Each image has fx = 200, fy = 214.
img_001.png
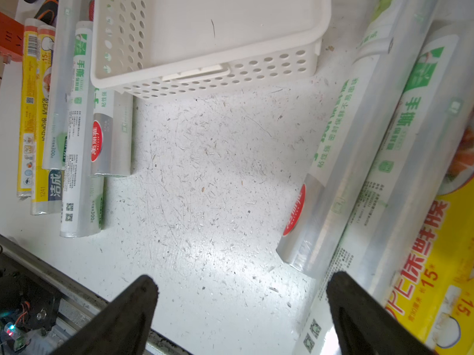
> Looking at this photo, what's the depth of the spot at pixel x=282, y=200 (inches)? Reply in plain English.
The spot at pixel x=282, y=200 appears at a camera distance of 9.0 inches.
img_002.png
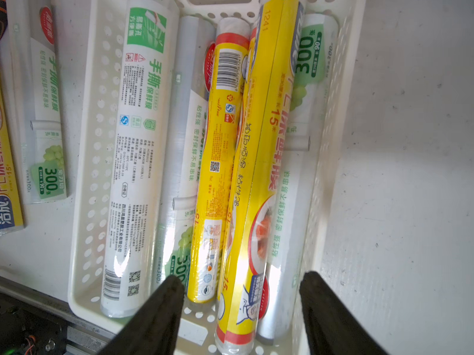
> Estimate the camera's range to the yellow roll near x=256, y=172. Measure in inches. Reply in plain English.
Along the camera's viewing axis, the yellow roll near x=256, y=172 is 6.8 inches out.
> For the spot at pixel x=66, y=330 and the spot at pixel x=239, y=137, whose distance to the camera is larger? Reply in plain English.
Depth comparison of the spot at pixel x=66, y=330 and the spot at pixel x=239, y=137: the farther is the spot at pixel x=66, y=330.
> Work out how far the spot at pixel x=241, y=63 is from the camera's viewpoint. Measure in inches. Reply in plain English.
From the viewpoint of this photo, the spot at pixel x=241, y=63 is 8.3 inches away.
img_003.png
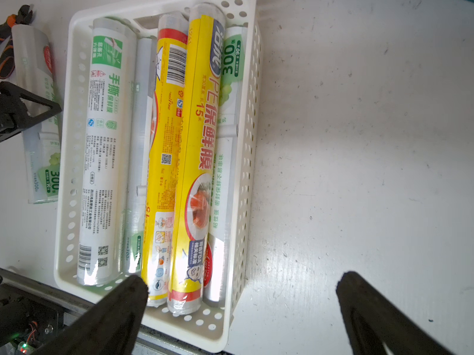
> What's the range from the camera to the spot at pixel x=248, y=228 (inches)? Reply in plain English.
The depth of the spot at pixel x=248, y=228 is 10.4 inches.
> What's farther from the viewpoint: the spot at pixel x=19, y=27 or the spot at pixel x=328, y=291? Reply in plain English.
Between the spot at pixel x=19, y=27 and the spot at pixel x=328, y=291, the more distant from the lens is the spot at pixel x=19, y=27.
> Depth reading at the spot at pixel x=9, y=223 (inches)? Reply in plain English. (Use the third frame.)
From where the picture was taken, the spot at pixel x=9, y=223 is about 16.3 inches away.
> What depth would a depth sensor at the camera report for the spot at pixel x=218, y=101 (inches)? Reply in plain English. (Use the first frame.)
The spot at pixel x=218, y=101 is at a depth of 10.2 inches.
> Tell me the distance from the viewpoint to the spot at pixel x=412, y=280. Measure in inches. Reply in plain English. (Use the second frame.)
The range from the camera to the spot at pixel x=412, y=280 is 8.4 inches.
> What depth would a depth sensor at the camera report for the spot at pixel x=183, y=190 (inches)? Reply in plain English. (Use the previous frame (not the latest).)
The spot at pixel x=183, y=190 has a depth from the camera of 9.0 inches.
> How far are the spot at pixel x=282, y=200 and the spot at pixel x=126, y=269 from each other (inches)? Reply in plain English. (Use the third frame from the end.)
The vector from the spot at pixel x=282, y=200 to the spot at pixel x=126, y=269 has a length of 9.6 inches.
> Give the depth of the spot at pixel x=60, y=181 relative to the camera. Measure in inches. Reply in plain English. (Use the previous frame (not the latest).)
Relative to the camera, the spot at pixel x=60, y=181 sits at a depth of 12.2 inches.
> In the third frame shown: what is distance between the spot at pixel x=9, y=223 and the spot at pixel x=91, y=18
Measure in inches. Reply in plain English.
Measured in 3D, the distance from the spot at pixel x=9, y=223 to the spot at pixel x=91, y=18 is 17.1 inches.
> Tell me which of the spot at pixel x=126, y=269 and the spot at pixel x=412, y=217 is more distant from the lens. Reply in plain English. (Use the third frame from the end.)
Between the spot at pixel x=126, y=269 and the spot at pixel x=412, y=217, the greater distance from the camera belongs to the spot at pixel x=126, y=269.
